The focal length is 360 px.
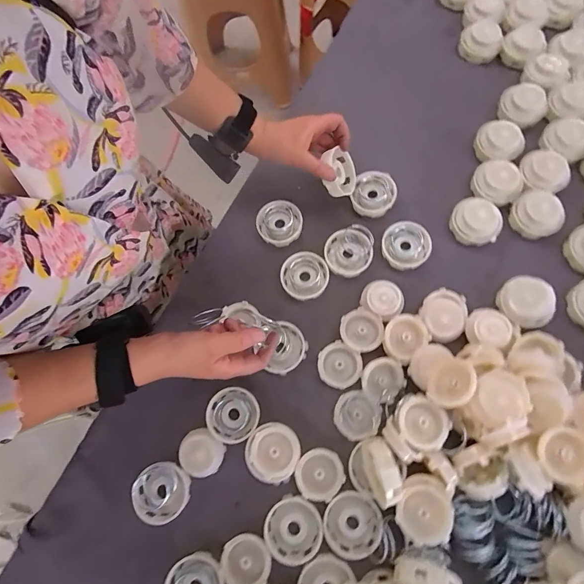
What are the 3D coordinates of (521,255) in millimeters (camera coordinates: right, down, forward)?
(303, -47, 462)

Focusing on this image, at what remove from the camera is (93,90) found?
0.242m

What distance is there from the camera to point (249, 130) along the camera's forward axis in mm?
426

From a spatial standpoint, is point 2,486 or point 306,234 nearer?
point 306,234

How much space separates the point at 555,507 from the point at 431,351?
0.615 ft

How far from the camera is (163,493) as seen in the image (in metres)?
0.405

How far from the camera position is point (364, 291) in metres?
0.447

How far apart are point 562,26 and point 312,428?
0.703m

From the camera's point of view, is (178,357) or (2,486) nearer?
(178,357)

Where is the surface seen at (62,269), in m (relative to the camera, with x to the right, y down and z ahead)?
(-0.159, -0.015, 0.251)

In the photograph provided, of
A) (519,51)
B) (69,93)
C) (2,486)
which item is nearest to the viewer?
(69,93)

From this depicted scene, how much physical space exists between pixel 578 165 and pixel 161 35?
532mm

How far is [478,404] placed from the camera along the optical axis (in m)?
0.350

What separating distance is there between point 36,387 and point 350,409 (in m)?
0.304

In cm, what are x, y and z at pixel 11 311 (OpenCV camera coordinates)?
(-17.5, 1.3, 22.7)

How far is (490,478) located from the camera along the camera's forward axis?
365 mm

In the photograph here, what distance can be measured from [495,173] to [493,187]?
0.058 feet

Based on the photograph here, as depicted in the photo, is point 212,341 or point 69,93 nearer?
point 69,93

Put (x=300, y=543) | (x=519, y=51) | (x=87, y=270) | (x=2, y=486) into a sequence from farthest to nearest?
(x=2, y=486)
(x=519, y=51)
(x=300, y=543)
(x=87, y=270)

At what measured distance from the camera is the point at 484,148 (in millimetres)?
480

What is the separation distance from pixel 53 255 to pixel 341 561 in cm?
39.3

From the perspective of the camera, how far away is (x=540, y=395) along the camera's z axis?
0.362m

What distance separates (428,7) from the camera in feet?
1.922
